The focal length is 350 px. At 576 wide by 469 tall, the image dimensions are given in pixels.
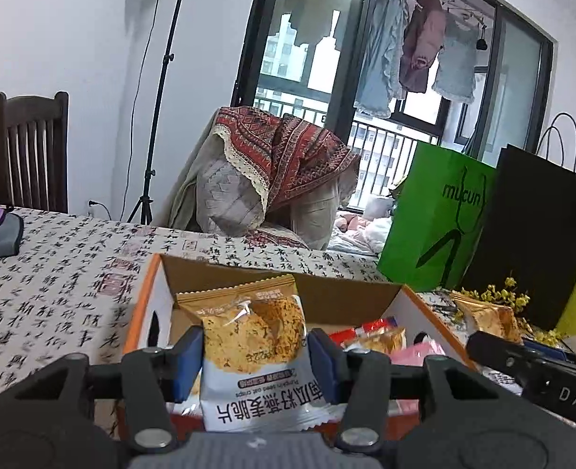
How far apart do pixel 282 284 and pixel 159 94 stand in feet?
5.238

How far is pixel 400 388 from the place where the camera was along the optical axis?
94mm

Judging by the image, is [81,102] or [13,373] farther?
[81,102]

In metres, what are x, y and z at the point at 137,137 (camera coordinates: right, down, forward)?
(-0.734, -0.490, 1.592)

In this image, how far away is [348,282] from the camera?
44.6 centimetres

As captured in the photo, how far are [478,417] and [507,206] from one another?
26.81 inches

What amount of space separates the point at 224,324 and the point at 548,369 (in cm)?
16.0

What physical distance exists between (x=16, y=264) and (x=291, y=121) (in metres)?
0.995

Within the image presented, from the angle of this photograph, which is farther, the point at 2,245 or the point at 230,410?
the point at 2,245

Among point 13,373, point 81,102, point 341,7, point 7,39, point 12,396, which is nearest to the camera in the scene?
point 12,396

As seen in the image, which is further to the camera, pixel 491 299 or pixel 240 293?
pixel 491 299

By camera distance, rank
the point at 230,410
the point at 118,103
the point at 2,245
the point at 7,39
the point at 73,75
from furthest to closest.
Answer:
1. the point at 118,103
2. the point at 73,75
3. the point at 7,39
4. the point at 2,245
5. the point at 230,410

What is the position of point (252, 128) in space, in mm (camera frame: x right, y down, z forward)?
(-118, -363, 1175)

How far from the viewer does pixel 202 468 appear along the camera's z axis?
0.161 feet

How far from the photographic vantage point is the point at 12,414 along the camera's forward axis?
4.9 cm

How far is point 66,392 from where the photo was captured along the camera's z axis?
0.214ft

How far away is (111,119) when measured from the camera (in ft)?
4.985

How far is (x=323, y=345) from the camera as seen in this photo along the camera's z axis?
0.401 ft

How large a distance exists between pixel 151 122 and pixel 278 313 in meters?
1.671

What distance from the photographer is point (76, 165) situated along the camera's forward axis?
3.996 feet

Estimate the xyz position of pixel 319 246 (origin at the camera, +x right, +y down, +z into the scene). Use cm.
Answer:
(12.3, 4.5, 137.2)

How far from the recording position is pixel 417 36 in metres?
2.383

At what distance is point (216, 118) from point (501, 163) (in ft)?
2.998
